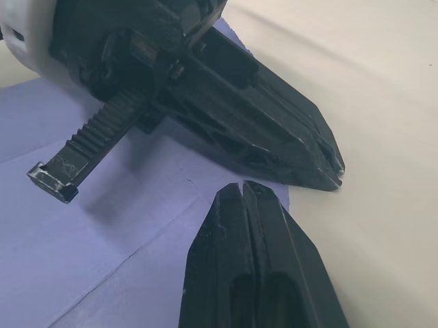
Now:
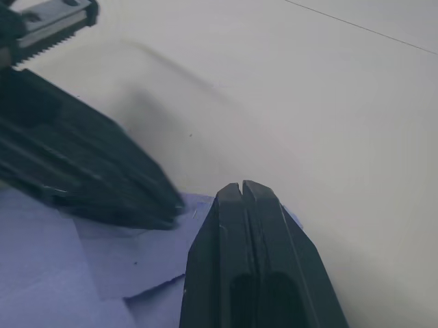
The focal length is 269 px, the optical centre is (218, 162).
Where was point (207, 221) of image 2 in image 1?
on the gripper
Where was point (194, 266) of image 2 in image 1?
on the gripper
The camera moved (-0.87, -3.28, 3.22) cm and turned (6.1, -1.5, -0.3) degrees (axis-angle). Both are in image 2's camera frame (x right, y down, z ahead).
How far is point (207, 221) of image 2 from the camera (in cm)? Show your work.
Same point in image 1: it moves with the camera, so can't triangulate
Depth ≈ 7.7 cm
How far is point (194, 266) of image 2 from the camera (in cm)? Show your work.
Same point in image 1: it moves with the camera, so can't triangulate
Depth ≈ 6.2 cm
